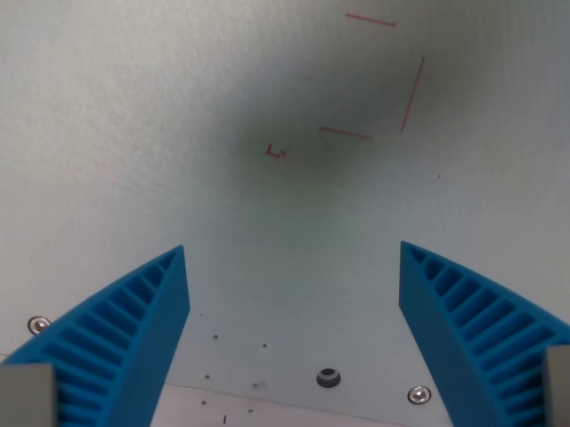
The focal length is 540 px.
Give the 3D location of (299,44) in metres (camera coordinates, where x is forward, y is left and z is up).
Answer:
(0.296, -0.006, 0.096)

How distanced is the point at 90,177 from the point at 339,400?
24.2 cm

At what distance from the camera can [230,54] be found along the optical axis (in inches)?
11.78

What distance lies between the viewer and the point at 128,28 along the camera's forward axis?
11.58 inches

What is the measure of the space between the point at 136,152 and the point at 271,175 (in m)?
0.082

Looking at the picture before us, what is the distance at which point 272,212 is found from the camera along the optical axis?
0.344 m

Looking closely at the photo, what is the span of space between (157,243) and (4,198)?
97 mm

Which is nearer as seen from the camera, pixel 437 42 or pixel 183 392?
pixel 437 42

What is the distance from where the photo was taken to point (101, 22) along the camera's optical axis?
293mm

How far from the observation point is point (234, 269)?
1.190 feet

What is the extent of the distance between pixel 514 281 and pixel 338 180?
140mm

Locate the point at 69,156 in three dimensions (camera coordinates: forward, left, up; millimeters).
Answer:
(328, 132, 38)

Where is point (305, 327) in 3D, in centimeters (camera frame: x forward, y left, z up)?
(38.3, -1.3, -7.8)

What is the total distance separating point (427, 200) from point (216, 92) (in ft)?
0.478

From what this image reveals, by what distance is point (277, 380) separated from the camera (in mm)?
403

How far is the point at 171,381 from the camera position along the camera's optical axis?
404 mm

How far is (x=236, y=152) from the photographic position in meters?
0.326

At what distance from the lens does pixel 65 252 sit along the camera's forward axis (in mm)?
357

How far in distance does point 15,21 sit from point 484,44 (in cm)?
25.5
